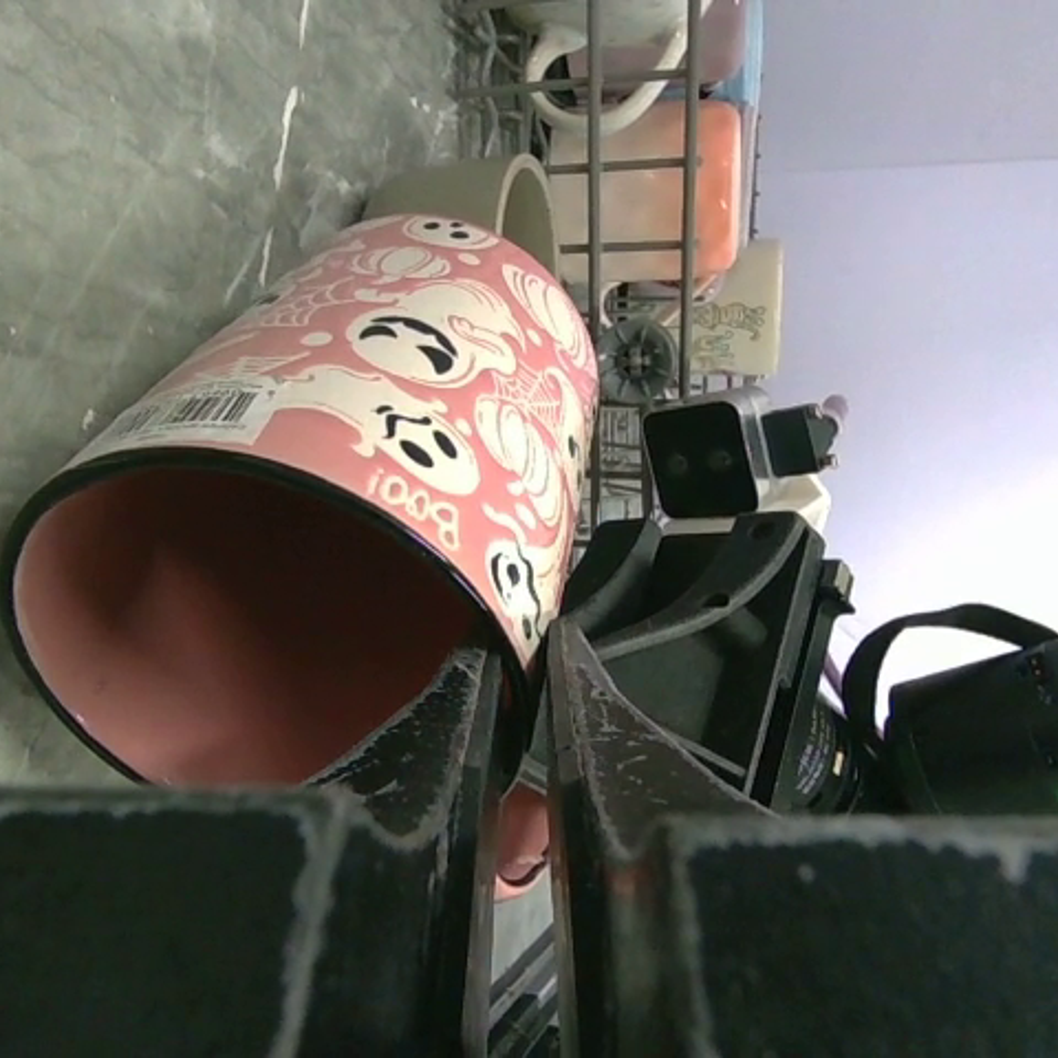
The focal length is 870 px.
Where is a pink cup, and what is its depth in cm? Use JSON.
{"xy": [340, 494], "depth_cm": 11.8}
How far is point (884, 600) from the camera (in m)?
0.778
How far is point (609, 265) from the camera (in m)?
0.448
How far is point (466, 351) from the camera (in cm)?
15.5
